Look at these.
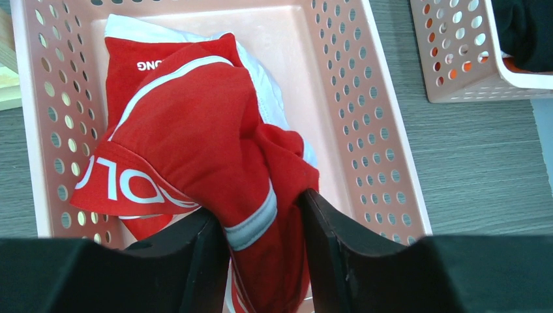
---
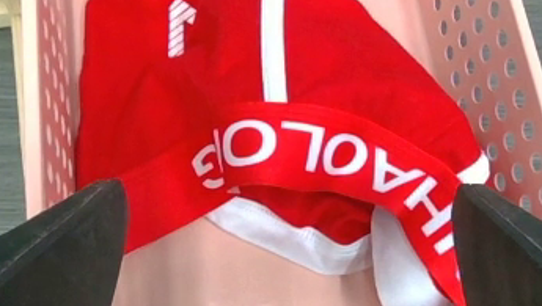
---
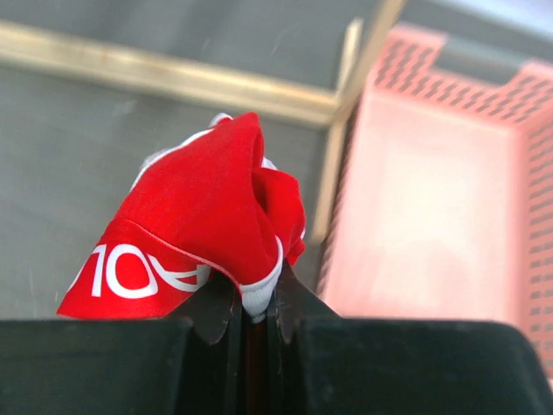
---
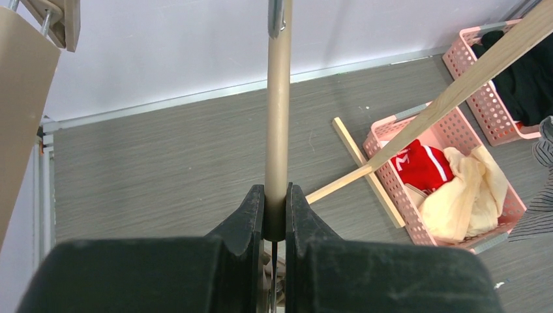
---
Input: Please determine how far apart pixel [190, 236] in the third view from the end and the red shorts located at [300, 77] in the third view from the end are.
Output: 0.099m
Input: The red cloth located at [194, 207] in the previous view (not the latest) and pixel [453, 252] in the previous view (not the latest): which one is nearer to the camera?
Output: The red cloth located at [194, 207] in the previous view (not the latest)
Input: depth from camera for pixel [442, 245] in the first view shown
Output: 0.034m
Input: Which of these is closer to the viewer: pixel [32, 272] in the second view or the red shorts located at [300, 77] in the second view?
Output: Pixel [32, 272] in the second view
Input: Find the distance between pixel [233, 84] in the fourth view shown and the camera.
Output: 0.681m
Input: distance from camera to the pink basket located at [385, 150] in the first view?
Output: 0.195m
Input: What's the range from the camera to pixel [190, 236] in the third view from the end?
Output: 0.326m
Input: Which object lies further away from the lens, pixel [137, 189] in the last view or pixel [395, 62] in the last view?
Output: Pixel [395, 62] in the last view
